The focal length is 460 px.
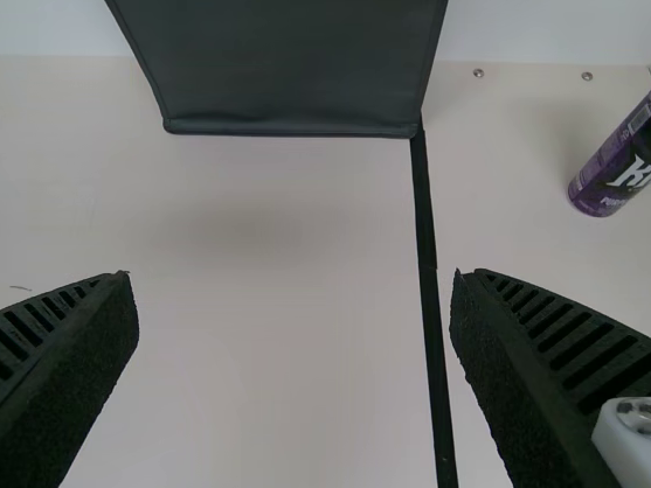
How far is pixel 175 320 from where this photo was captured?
44.3cm

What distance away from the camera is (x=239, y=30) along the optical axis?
423mm

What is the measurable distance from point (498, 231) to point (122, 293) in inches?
17.64

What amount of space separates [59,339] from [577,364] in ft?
0.305

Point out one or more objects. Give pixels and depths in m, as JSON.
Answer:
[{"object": "table", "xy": [279, 418], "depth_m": 0.404}]

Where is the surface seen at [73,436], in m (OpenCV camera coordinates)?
(-0.047, 0.036, 0.083)

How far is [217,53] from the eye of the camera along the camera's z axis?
0.447 m

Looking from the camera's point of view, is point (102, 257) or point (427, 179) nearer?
point (102, 257)

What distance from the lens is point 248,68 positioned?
46.4cm

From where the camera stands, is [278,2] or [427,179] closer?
[278,2]

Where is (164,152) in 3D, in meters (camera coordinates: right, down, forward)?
(-0.186, -0.105, 0.531)

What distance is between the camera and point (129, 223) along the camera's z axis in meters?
0.489

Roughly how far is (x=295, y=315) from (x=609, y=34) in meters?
0.511

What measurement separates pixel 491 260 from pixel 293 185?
22.6 centimetres

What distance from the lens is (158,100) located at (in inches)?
20.11

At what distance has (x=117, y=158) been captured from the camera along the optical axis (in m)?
0.527

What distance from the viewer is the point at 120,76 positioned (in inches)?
22.90

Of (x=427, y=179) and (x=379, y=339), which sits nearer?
(x=379, y=339)
